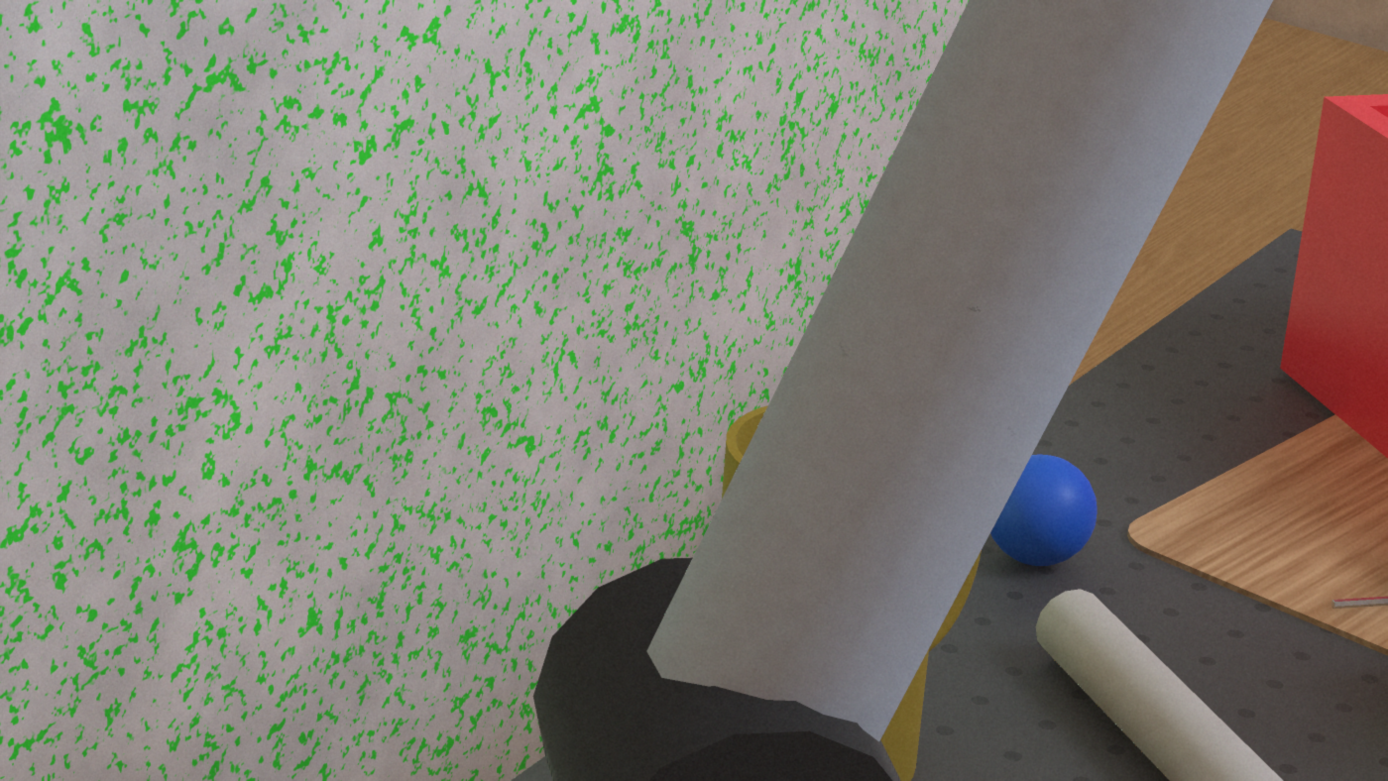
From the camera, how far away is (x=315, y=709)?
43.47 inches

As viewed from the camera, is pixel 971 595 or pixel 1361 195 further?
pixel 1361 195

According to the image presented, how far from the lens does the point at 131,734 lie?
3.312 feet

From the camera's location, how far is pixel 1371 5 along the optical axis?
441.9 cm

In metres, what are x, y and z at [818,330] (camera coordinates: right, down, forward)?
(0.024, -0.012, 0.553)

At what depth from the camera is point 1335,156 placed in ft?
3.746

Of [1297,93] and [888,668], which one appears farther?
[1297,93]

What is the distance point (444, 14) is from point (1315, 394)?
1.294ft

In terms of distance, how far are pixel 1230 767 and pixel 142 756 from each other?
1.298ft

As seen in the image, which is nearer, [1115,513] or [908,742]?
[908,742]

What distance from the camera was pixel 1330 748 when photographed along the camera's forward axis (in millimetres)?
916

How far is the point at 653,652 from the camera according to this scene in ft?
1.896

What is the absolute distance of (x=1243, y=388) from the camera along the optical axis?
3.873ft

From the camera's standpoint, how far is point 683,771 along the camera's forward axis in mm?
546

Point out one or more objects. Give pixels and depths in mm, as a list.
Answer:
- ball (1047, 513): 997 mm

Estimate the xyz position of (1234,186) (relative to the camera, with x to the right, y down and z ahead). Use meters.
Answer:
(0.723, -0.272, 3.795)

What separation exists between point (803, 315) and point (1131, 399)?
0.244m

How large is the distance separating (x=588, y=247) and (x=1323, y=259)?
0.989ft
